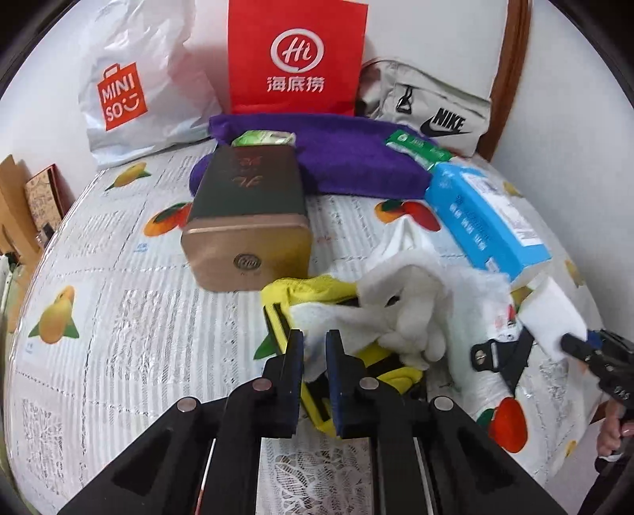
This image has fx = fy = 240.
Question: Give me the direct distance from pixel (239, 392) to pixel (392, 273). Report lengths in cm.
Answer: 9.0 centimeters

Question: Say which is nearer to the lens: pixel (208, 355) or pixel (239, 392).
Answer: Pixel (239, 392)

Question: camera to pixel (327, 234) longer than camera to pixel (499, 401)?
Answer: Yes

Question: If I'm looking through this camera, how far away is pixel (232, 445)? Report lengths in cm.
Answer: 5.0 centimeters

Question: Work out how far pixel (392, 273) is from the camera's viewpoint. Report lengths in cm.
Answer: 12.0 centimeters

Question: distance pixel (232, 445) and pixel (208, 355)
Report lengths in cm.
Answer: 10.2 centimeters

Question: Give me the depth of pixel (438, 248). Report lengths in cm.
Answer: 22.7 centimeters

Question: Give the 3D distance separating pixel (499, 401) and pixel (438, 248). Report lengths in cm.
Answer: 16.1 centimeters

